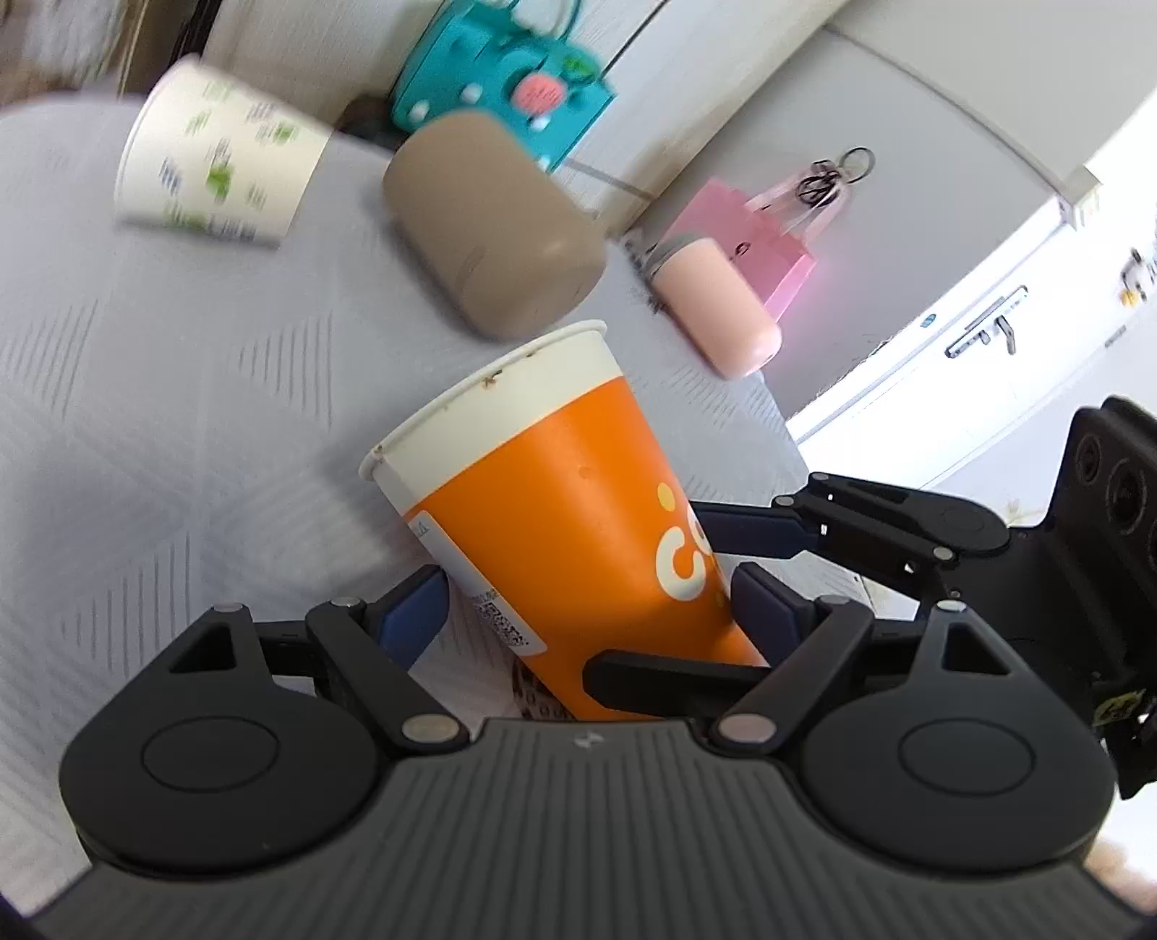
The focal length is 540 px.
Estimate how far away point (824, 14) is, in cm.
82.7
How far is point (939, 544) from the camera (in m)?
0.154
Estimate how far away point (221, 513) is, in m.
0.134
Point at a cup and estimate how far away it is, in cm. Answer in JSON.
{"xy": [532, 478], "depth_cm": 12.4}
